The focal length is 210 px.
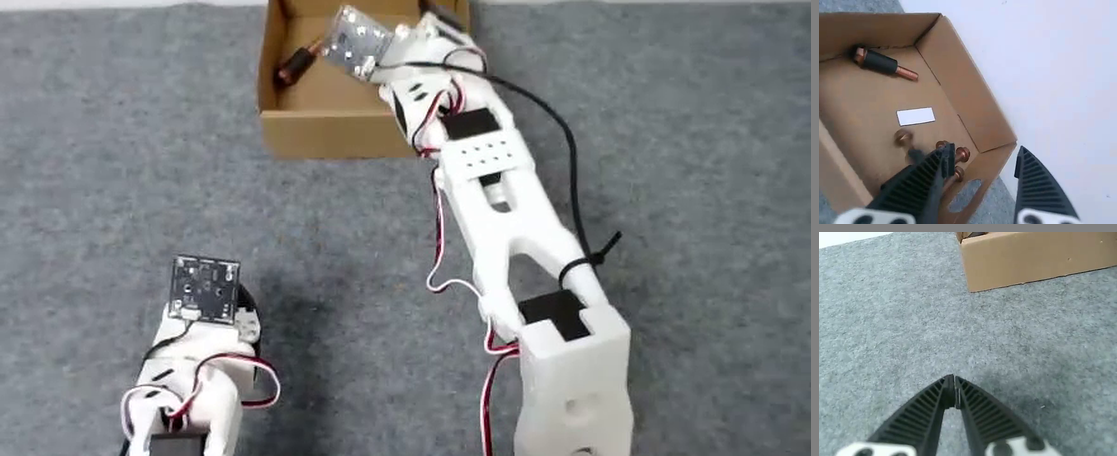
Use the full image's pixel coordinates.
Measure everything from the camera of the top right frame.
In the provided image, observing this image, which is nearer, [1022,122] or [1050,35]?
[1050,35]

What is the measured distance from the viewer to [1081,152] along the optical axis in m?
0.27

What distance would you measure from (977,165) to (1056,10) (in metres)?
0.20

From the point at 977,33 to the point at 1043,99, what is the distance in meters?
0.12

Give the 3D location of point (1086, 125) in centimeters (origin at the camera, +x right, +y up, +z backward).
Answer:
(13.6, -1.6, -25.4)

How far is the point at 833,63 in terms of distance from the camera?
202 mm

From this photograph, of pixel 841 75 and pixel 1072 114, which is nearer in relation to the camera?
pixel 841 75

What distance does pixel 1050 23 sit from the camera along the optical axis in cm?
22.9

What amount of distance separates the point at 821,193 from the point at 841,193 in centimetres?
4.4

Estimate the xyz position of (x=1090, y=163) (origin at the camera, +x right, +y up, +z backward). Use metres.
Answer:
(0.150, -0.066, -0.270)

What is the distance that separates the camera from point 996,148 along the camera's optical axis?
0.29 m

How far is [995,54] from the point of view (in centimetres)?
27.0

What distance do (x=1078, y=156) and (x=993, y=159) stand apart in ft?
0.36

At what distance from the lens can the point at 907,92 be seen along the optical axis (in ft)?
0.83

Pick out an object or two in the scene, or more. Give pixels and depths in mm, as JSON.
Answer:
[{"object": "white rectangular label", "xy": [915, 117], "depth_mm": 250}]

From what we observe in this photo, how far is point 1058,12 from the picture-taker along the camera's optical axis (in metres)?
0.22

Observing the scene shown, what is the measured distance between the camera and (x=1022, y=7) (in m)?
0.23

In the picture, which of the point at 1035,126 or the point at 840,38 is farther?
the point at 1035,126
